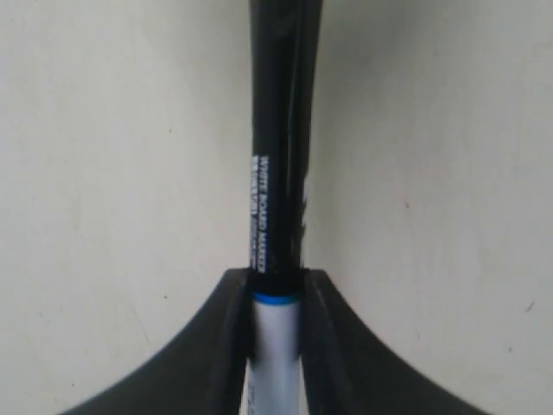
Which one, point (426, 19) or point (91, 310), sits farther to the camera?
point (91, 310)

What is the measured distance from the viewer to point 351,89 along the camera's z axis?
12.3 centimetres

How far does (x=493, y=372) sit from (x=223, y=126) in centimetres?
11.9

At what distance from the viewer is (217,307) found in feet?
0.304

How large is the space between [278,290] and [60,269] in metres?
0.146

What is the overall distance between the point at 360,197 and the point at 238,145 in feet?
0.144

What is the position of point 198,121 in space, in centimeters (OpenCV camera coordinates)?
(-2.6, -2.3, 14.5)

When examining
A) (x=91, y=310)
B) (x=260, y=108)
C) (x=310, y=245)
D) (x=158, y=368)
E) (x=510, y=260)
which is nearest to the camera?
(x=158, y=368)

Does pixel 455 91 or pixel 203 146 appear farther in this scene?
pixel 203 146

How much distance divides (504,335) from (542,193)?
48 mm

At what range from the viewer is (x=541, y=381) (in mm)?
134

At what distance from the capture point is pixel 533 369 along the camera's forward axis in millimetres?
133

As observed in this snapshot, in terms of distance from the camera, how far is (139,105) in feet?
0.498

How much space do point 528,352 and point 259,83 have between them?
116 mm

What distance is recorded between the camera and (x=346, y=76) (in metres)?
0.122

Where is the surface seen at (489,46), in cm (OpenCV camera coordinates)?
(5.3, -3.5, 10.7)

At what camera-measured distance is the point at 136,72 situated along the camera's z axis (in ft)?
0.483

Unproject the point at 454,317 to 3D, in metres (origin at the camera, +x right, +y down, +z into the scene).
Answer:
(0.057, 0.041, 0.137)

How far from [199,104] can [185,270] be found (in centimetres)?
6.9

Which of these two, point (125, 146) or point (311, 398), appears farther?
point (125, 146)

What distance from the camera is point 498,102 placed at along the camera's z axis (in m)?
0.110

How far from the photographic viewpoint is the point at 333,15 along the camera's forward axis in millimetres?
117

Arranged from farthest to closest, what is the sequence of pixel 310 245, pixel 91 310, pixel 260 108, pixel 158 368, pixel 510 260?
pixel 91 310
pixel 310 245
pixel 510 260
pixel 260 108
pixel 158 368
